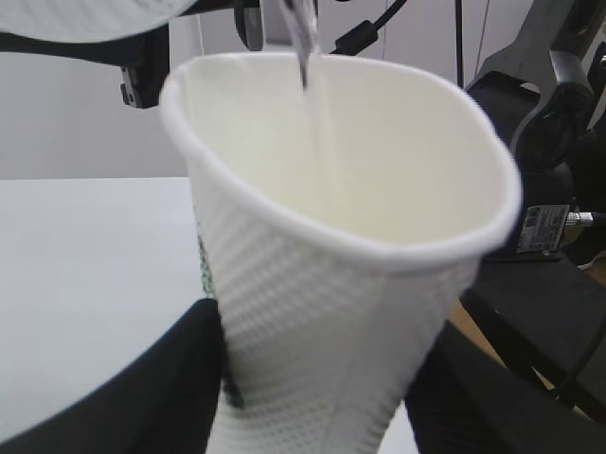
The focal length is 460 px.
estimated 3D distance, point (341, 268) to point (7, 423) (cm): 37
distance from camera to point (341, 268) (cm): 7
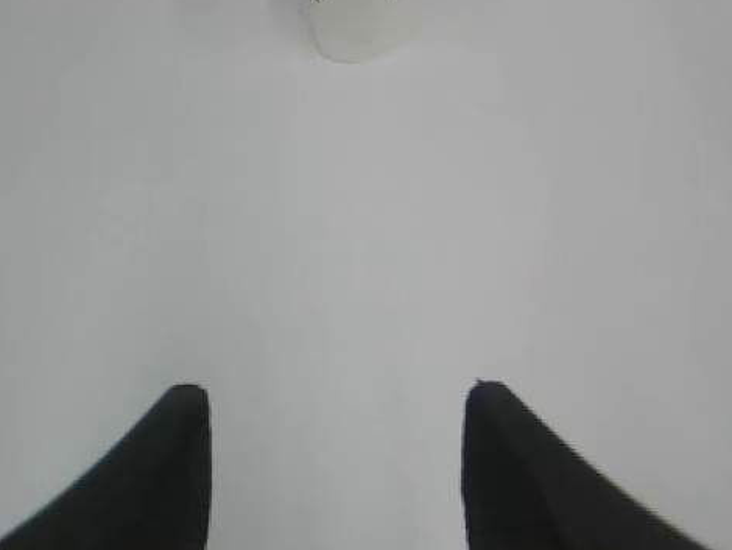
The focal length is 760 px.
estimated 3D distance, point (273, 264) to point (102, 260) (cm): 10
distance from camera to point (273, 264) (cm): 41
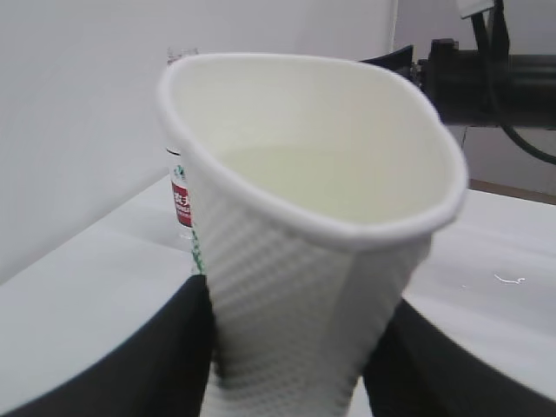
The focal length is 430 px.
estimated 3D distance, point (86, 301) to point (207, 327) (cm): 37
distance from camera to point (539, 313) (cm): 42
